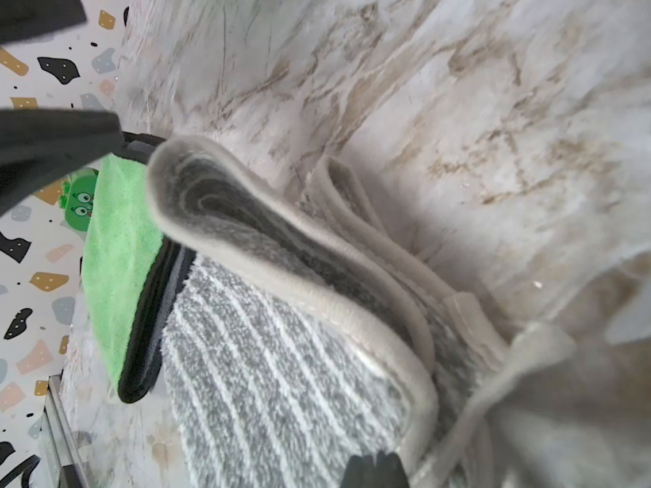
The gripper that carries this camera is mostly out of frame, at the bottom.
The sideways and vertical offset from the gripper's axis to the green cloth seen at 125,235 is 7.9 inches to the left and 1.5 inches down.
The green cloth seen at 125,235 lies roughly 11.7 inches from the fingertips.
